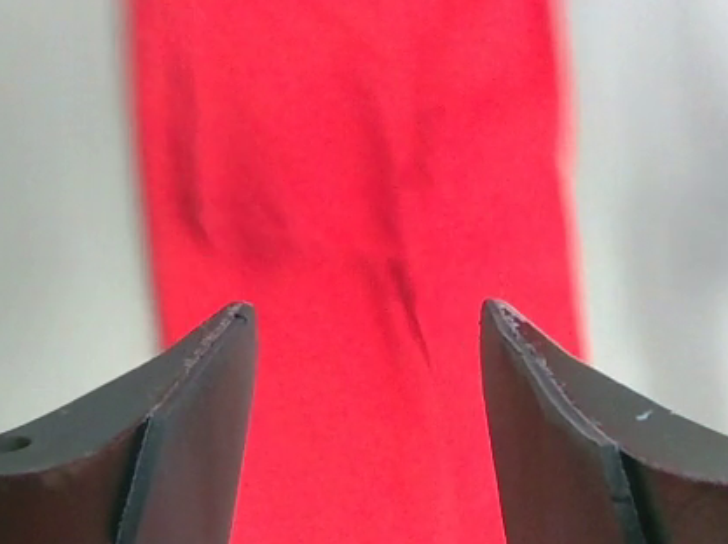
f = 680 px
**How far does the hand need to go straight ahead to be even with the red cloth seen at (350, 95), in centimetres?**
Approx. 17.5 centimetres.

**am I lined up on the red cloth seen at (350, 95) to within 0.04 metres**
No.

